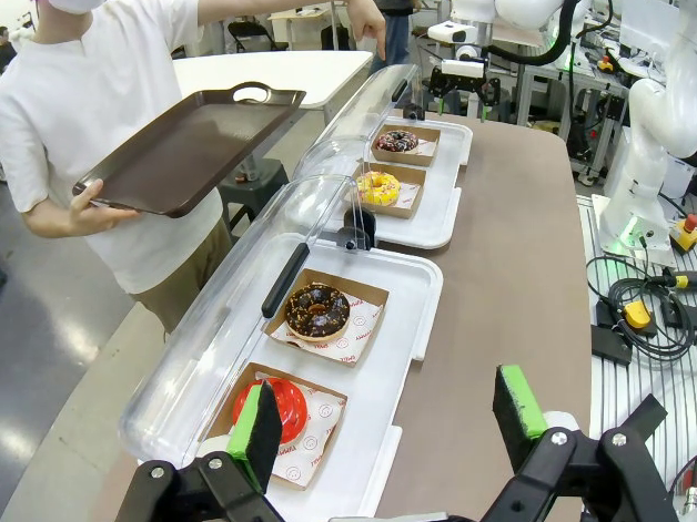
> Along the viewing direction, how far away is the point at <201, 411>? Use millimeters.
331
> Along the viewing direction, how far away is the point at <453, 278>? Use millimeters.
633
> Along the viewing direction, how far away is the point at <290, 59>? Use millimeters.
1542
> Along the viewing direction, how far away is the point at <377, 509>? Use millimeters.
400
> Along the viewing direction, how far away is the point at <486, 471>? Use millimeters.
421
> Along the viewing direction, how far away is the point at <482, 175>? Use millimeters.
825
